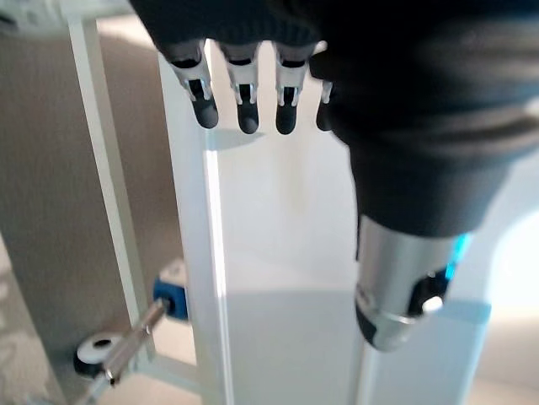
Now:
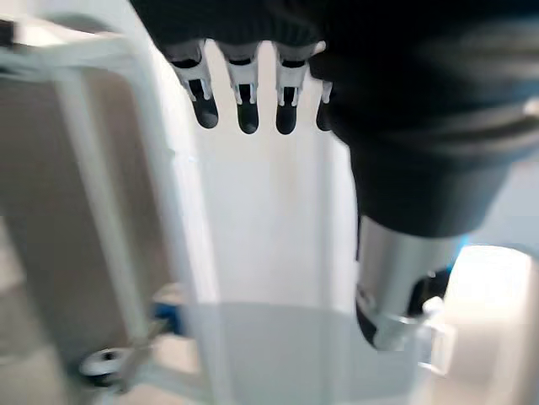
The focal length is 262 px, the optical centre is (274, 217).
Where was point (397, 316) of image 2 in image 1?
on the gripper
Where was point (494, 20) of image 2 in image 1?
on the gripper
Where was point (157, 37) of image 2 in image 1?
on the gripper
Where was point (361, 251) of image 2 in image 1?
on the gripper
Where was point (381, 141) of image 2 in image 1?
on the gripper
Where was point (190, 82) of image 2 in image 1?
on the gripper
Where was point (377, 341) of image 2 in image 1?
on the gripper
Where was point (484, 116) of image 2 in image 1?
on the gripper
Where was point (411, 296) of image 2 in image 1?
on the gripper
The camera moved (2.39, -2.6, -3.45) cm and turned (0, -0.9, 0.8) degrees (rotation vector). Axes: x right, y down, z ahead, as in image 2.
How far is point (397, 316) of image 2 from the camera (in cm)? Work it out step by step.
In image 1: it moves with the camera, so can't triangulate
Depth by eye ~ 7.6 cm
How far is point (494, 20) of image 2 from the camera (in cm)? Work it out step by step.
In image 1: it moves with the camera, so can't triangulate
Depth by eye ~ 3.7 cm
